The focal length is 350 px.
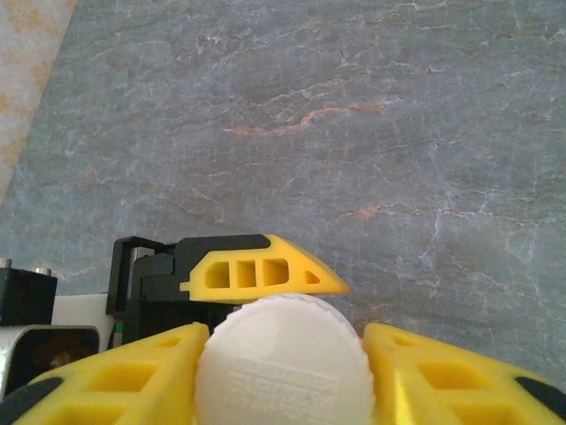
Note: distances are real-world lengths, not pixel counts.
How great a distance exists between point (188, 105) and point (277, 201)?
0.564ft

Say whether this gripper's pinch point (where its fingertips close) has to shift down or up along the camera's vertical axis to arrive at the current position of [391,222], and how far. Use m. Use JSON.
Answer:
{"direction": "up", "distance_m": 0.024}

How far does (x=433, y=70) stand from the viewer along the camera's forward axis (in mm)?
309

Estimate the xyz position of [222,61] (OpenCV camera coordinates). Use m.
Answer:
(-0.076, -0.174, 0.405)

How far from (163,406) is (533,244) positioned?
294 mm

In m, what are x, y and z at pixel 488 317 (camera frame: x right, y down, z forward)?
(0.159, 0.085, 0.270)

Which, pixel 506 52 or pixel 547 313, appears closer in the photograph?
pixel 547 313

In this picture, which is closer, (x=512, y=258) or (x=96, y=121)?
(x=512, y=258)

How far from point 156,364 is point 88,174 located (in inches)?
18.94

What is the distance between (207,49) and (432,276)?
356mm

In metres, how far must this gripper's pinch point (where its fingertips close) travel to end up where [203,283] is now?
0.054

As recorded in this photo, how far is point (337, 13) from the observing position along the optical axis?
354 millimetres

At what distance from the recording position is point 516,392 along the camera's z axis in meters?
0.059

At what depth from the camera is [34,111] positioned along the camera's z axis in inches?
23.12

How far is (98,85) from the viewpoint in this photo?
1.605ft

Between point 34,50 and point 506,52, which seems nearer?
point 506,52

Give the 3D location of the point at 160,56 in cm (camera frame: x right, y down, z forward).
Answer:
(-16.4, -20.0, 44.7)

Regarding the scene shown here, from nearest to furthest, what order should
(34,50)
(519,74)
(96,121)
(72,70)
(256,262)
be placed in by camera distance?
(256,262) → (519,74) → (96,121) → (72,70) → (34,50)

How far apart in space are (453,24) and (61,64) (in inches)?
21.64

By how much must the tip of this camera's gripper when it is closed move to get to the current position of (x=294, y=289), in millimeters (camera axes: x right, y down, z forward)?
(3, -4, 41)

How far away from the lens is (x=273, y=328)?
0.080 meters

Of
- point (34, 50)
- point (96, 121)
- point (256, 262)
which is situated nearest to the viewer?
point (256, 262)

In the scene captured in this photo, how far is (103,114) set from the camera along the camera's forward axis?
1.569ft

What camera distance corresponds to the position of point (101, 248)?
1.469ft

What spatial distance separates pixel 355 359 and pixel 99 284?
448 mm

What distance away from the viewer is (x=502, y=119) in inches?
11.12

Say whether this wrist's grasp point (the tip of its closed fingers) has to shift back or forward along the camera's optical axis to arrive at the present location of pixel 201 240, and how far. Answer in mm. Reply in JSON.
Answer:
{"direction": "forward", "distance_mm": 49}
